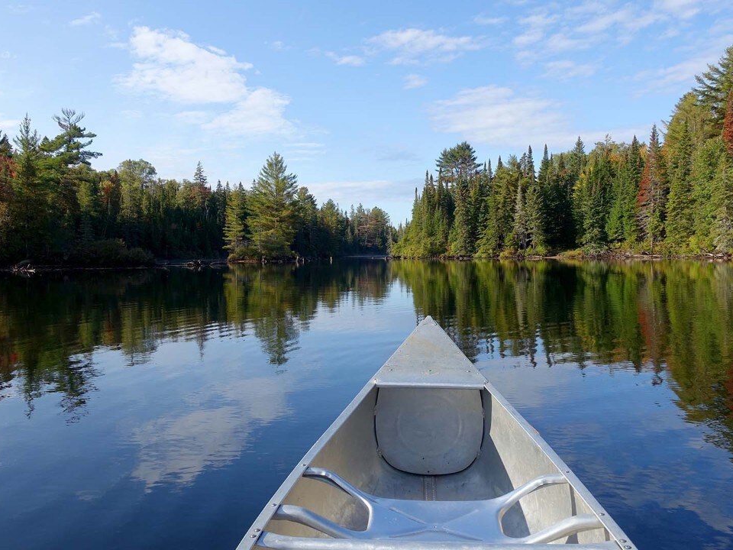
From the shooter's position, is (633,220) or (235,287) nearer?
(235,287)

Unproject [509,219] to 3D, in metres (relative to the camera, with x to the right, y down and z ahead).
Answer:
(19.55, -7.55, 69.09)

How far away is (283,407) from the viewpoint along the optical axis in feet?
25.4

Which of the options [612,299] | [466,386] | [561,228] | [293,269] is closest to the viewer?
[466,386]

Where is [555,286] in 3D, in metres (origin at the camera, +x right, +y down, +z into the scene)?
(9.74, 0.61, 26.03)

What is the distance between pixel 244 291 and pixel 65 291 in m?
9.38

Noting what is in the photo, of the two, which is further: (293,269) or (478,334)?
(293,269)

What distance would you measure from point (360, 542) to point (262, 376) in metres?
7.63

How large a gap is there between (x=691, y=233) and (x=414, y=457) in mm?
58449

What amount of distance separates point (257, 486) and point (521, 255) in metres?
66.6

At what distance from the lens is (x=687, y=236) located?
5249 cm

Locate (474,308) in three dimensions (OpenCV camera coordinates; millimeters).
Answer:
(4048, 1245, 18976)

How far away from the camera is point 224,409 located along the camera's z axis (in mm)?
7731

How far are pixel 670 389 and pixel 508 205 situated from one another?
63.3 metres

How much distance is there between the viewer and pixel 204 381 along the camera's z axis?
9.44 meters

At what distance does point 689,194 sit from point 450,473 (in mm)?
57272

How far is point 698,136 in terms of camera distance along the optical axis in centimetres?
5846

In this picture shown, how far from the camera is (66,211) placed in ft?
167

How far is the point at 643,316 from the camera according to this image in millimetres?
15519

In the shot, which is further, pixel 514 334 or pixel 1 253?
pixel 1 253

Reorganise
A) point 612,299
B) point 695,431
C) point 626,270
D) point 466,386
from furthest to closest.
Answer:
point 626,270
point 612,299
point 695,431
point 466,386

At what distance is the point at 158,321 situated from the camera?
1688cm

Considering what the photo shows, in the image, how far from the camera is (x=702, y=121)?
61.9m
